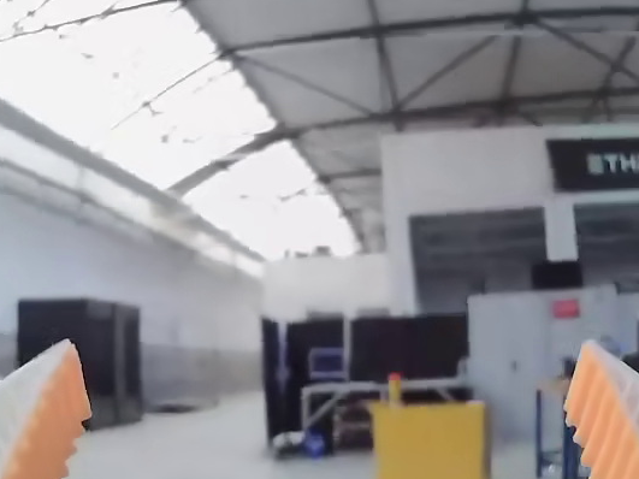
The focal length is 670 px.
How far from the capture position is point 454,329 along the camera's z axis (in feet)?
19.818

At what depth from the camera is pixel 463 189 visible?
24.512 ft

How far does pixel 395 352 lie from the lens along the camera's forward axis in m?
6.166

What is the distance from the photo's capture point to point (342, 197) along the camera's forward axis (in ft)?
32.721

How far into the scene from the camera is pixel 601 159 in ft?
21.174

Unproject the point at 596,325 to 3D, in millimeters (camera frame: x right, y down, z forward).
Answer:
(2534, 773, 5564)

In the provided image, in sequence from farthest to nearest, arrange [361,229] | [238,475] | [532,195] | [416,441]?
1. [361,229]
2. [532,195]
3. [238,475]
4. [416,441]

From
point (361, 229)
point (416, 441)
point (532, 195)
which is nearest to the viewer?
point (416, 441)

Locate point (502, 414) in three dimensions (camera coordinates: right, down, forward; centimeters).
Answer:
(165.9, 158.0, 564.7)

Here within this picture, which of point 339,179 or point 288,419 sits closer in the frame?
point 288,419

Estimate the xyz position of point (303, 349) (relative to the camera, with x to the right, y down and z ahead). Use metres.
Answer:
(-0.156, 1.099, 6.587)

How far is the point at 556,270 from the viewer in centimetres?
585.2

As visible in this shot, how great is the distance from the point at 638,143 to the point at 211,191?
6559 mm

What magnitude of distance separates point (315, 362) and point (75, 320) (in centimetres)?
251.9

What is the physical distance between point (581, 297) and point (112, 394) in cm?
497.3

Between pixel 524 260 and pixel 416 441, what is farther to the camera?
pixel 524 260

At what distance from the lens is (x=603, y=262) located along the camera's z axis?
6.066 m

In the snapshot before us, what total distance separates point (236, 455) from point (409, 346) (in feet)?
6.521

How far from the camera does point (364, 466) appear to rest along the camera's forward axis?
592.7 cm

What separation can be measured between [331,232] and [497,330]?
13.704 ft

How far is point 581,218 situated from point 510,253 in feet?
3.055

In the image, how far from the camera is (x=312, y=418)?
674.9 cm

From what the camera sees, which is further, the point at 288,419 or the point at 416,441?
the point at 288,419
